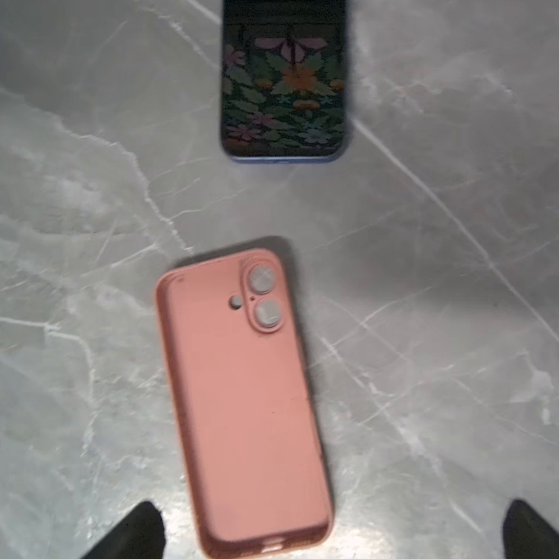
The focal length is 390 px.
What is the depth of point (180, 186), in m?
0.224
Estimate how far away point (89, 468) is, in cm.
22.2
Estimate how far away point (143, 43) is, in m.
0.229
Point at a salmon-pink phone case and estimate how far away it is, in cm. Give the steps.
Position in the image: (234, 359)
Edge pixels: (176, 417), (308, 392)
Size in pixels = sqrt((308 - 176)^2 + (417 - 392)^2) = 134 px
Physical size: about 7.6 cm
Distance = focal length * physical size / size in pixels = 390 * 7.6 / 134 = 22.1 cm
